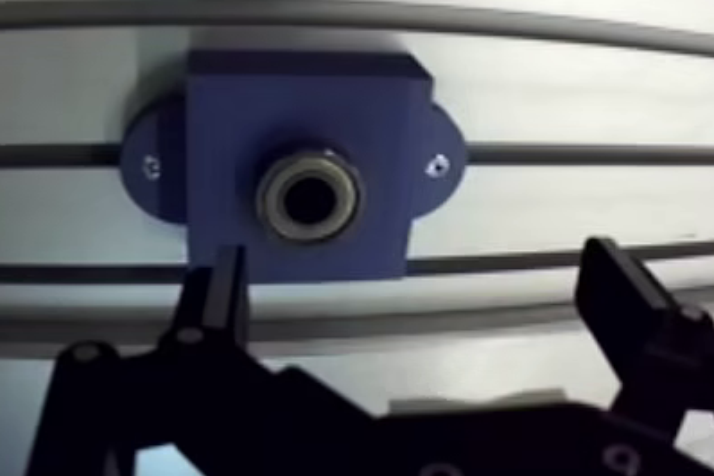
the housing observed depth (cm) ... 21
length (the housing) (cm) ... 12
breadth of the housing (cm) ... 8
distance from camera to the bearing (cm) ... 22
